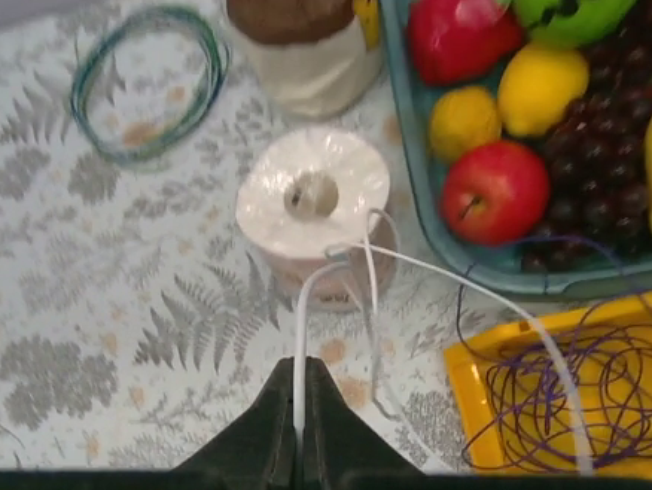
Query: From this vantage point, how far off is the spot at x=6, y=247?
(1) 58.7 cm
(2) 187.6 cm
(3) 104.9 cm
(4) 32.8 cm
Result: 1
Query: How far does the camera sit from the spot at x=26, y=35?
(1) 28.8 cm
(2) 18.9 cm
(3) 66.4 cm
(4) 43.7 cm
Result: 3
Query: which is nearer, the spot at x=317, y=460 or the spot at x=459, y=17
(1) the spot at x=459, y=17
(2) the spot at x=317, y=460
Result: 2
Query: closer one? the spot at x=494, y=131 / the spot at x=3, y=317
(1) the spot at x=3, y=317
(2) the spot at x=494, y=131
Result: 2
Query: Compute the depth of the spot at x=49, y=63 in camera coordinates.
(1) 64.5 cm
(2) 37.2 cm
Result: 1
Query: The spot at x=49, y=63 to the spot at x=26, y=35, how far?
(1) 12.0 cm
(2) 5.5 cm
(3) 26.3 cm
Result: 2
